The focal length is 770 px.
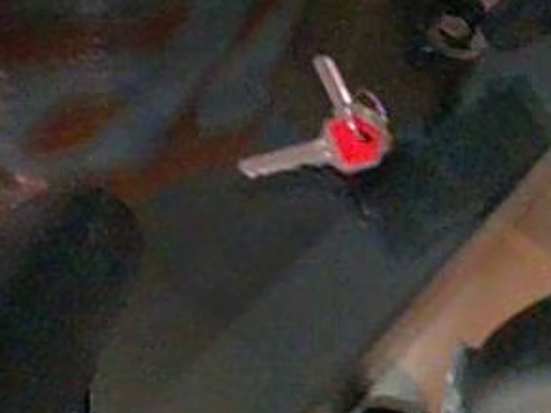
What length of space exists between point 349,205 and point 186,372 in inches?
2.95

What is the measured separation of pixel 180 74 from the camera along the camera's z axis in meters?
0.275

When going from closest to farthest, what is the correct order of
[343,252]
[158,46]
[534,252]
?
[343,252] → [158,46] → [534,252]

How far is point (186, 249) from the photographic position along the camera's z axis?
248mm

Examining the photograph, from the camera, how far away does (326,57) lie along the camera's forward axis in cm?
27.9

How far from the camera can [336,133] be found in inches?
10.39

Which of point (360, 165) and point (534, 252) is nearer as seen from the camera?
point (360, 165)

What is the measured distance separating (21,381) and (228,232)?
0.181 m

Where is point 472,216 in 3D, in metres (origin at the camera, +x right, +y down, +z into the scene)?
(0.066, 0.003, 0.257)

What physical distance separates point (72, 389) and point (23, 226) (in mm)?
18

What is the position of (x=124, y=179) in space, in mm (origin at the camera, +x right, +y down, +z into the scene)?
(-50, -9, 257)

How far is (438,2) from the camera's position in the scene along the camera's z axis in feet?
0.954

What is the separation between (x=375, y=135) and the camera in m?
0.266

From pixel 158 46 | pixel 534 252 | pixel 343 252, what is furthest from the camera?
pixel 534 252

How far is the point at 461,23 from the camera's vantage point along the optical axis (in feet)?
0.941

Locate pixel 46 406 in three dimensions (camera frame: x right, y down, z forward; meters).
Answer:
(-0.022, 0.019, 0.075)

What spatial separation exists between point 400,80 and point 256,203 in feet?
0.233

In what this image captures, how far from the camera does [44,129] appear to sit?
26.3 cm

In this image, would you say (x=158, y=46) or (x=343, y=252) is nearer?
(x=343, y=252)

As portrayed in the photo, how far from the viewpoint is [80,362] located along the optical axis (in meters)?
0.083

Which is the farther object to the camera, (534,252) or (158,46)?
(534,252)

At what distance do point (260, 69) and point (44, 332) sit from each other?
21.3 cm
